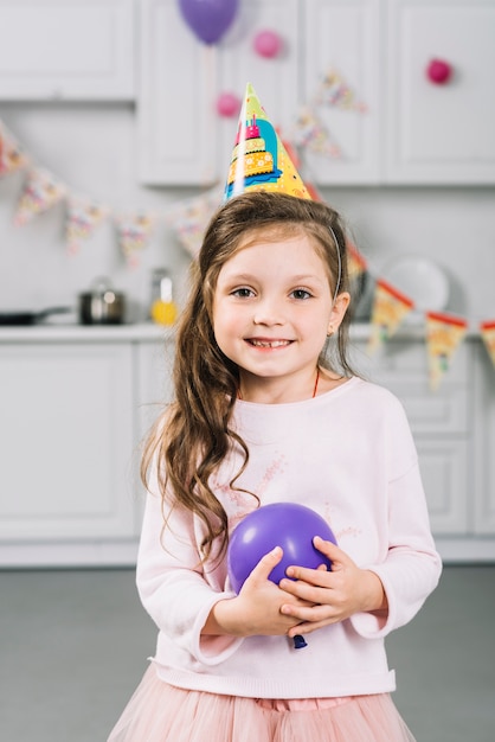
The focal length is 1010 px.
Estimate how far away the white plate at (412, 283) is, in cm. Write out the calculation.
Endpoints: (393, 261), (445, 308)
Real span ~ 29.8 cm
Span in pixels = sqrt((445 - 393)**2 + (308 - 261)**2) = 70 px
Distance = focal length * real span / span in pixels = 1010 * 29.8 / 70 = 430.0 cm
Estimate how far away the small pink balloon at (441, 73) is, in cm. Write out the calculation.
Endpoints: (425, 71), (453, 71)
Real span ~ 11.0 cm
Span in pixels = 453 - 425 = 28 px
Distance = focal length * real span / span in pixels = 1010 * 11.0 / 28 = 396.8 cm
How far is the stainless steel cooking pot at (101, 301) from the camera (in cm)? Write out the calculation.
Endpoints: (102, 277), (102, 325)
Real span ~ 18.5 cm
Span in pixels = 325 - 277 = 48 px
Distance = focal length * real span / span in pixels = 1010 * 18.5 / 48 = 389.3 cm
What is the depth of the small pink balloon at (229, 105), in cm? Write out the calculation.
Endpoints: (228, 92), (228, 118)
Real span ~ 10.2 cm
Span in pixels = 118 - 92 = 26 px
Distance = focal length * real span / span in pixels = 1010 * 10.2 / 26 = 396.2 cm
